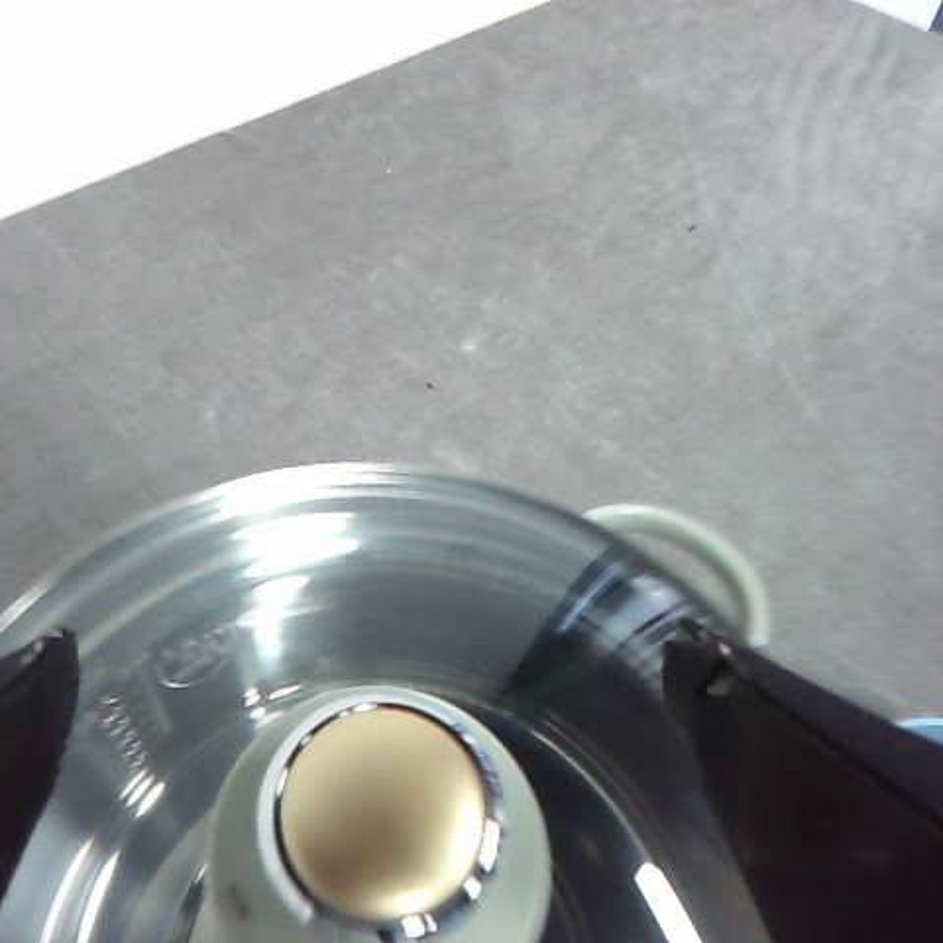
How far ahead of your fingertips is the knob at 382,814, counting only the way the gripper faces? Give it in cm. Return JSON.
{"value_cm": 3.0}

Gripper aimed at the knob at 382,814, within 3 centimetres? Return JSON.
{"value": false}

